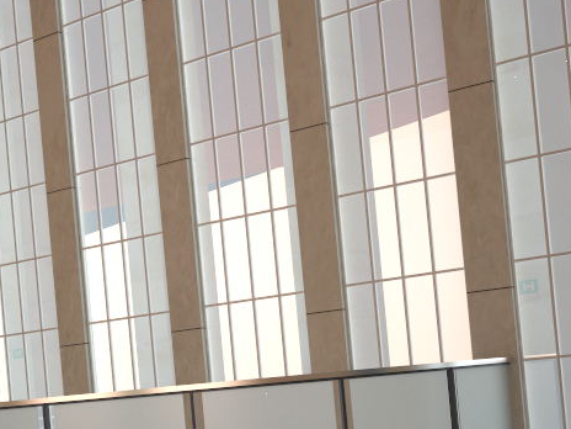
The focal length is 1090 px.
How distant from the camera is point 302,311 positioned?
21.1 m

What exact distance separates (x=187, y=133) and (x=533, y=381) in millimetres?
8793

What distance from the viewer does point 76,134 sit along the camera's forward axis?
24606mm

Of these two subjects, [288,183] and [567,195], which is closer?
[567,195]

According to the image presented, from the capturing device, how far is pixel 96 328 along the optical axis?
23913mm

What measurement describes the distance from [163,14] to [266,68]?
2.85 meters

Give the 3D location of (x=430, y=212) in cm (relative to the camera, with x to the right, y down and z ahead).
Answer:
(255, -1, 1982)

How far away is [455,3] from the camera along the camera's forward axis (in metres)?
19.8

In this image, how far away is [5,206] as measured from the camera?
84.4ft

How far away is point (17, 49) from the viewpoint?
84.5ft

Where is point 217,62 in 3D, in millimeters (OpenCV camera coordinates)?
(-1402, -3036, 22629)

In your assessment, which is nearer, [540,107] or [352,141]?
[540,107]

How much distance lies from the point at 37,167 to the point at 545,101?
39.0 ft

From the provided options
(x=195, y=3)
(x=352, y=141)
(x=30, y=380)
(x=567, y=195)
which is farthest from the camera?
(x=30, y=380)

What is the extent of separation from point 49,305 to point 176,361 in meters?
4.02

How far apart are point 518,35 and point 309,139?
4.22 meters

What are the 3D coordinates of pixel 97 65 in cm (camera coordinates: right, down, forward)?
(-414, -324, 2441)

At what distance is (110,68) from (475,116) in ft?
28.5

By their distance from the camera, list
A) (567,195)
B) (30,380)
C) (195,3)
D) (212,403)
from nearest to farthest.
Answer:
(212,403) < (567,195) < (195,3) < (30,380)

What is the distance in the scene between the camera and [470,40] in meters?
19.5

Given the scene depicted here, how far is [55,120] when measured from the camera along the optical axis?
2480cm

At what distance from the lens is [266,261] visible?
21618mm

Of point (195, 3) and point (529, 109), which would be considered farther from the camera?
point (195, 3)
